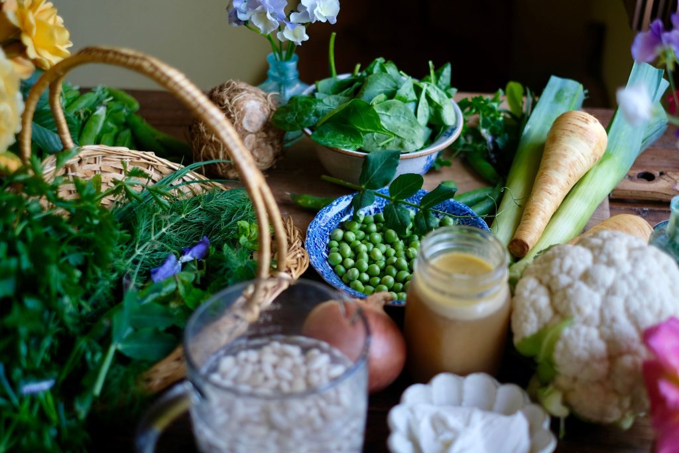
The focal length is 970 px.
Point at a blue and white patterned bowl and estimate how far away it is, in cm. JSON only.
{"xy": [345, 211], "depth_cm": 106.8}
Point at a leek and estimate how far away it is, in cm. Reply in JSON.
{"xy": [605, 167], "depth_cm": 111.1}
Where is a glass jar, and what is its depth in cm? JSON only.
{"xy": [457, 304], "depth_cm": 80.7}
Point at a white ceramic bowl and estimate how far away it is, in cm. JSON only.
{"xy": [406, 164], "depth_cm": 109.3}
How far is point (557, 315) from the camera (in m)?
0.818
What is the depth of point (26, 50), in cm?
93.6
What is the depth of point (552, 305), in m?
0.823
